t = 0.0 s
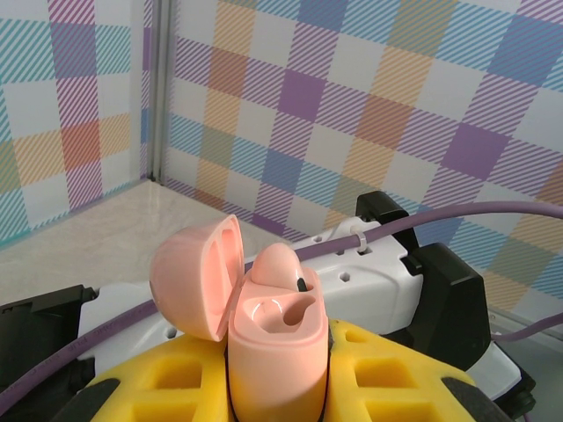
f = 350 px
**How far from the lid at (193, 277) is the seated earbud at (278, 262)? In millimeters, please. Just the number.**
27

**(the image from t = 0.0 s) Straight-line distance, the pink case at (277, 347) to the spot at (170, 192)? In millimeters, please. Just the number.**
828

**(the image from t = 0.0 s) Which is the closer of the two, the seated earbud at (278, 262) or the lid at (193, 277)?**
lid

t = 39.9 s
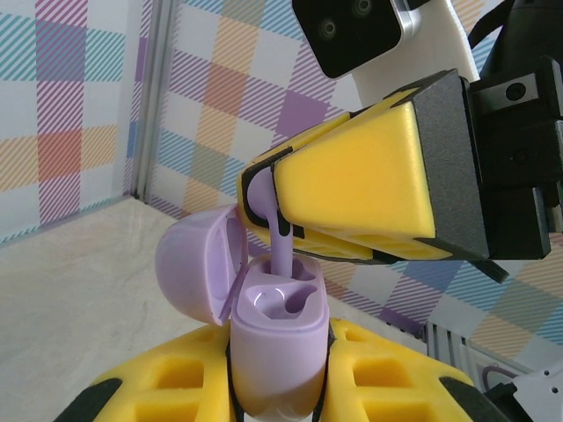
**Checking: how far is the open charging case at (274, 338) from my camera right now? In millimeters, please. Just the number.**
61

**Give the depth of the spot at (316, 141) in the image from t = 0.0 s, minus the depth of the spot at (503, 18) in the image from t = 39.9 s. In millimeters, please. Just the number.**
567

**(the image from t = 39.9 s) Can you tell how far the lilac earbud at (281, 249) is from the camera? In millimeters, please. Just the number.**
90

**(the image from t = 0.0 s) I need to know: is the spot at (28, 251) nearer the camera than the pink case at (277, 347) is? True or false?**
False

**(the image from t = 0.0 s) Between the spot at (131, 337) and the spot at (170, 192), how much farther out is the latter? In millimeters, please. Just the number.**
685

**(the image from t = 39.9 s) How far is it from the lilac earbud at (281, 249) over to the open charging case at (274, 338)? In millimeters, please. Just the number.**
31

